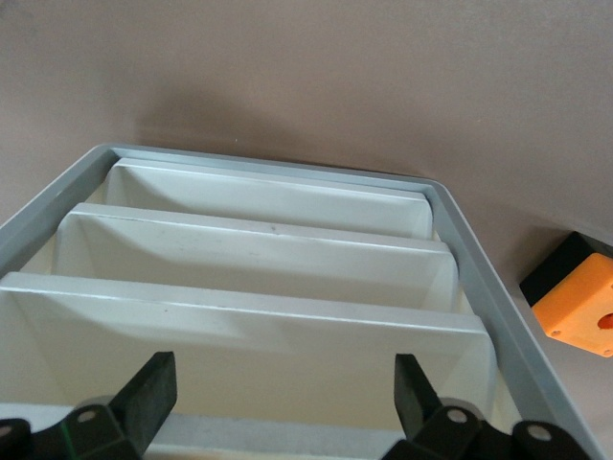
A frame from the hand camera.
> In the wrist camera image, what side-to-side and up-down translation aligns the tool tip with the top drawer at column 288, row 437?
right 0.2 centimetres and down 1.5 centimetres
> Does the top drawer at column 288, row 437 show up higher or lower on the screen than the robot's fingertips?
lower
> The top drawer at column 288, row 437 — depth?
14.3 centimetres
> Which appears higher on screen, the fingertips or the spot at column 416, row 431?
the fingertips
